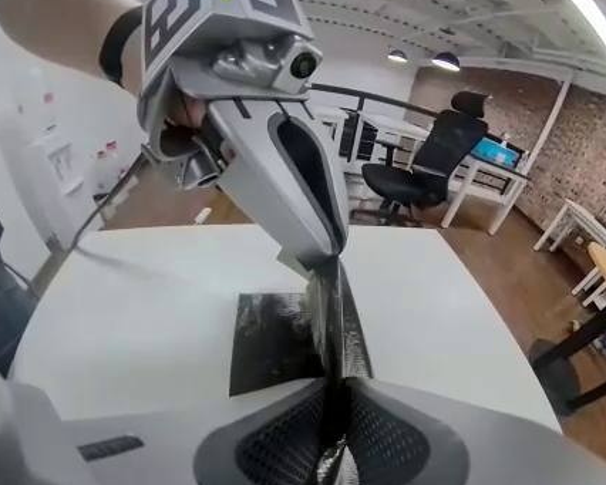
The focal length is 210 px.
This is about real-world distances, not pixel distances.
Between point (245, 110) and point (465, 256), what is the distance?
2063 mm

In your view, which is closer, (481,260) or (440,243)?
(440,243)

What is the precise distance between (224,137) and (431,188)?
144.6 centimetres

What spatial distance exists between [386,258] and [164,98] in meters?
0.284

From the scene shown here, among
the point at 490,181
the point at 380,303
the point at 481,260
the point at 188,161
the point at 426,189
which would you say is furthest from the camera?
the point at 490,181

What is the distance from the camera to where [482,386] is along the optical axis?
5.58 inches

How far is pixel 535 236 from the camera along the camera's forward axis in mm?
2018

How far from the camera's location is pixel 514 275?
1401 mm

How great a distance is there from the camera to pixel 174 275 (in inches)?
9.42

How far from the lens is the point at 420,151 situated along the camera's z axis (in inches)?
57.73

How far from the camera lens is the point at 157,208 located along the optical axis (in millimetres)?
1830

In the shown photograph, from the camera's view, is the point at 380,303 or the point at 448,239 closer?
the point at 380,303

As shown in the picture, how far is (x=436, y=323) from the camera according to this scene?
0.204 m

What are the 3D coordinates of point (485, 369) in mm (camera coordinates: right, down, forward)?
(193, 133, 156)

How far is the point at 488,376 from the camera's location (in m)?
0.149

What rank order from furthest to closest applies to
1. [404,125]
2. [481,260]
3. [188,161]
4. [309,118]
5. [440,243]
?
[404,125] → [481,260] → [440,243] → [309,118] → [188,161]

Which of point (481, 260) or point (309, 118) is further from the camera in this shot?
point (481, 260)

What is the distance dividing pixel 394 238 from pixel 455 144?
53.71 inches

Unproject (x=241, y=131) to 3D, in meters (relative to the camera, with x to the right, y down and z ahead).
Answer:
(-0.030, -0.053, 0.098)

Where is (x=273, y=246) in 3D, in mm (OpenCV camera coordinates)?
(-39, 5, 285)

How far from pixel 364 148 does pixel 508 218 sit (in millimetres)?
2360

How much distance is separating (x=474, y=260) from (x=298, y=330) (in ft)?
6.598

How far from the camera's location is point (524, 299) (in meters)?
1.174
